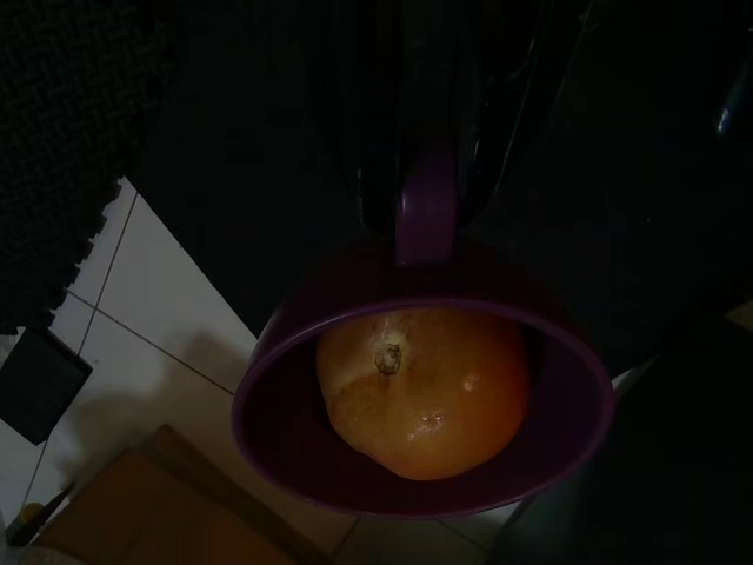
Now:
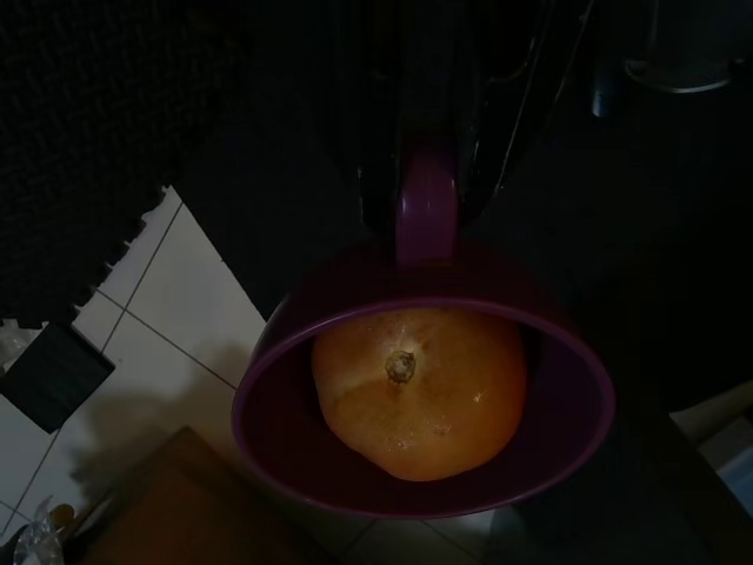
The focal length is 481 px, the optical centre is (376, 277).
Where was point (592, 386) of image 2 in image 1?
on the gripper
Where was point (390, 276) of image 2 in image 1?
on the gripper
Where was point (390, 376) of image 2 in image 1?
moved
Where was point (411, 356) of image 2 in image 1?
moved
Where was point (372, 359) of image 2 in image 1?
moved
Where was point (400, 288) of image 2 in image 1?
on the gripper
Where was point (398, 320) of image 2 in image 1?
moved
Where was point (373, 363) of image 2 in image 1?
moved
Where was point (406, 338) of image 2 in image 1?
moved
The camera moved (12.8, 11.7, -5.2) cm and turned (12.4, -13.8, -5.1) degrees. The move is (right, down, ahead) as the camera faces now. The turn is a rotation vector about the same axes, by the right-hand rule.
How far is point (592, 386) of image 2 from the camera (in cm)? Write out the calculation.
Same point in image 1: it moves with the camera, so can't triangulate
Depth by eye ≈ 13.1 cm
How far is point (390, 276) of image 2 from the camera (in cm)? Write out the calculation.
Same point in image 1: it moves with the camera, so can't triangulate
Depth by eye ≈ 9.6 cm
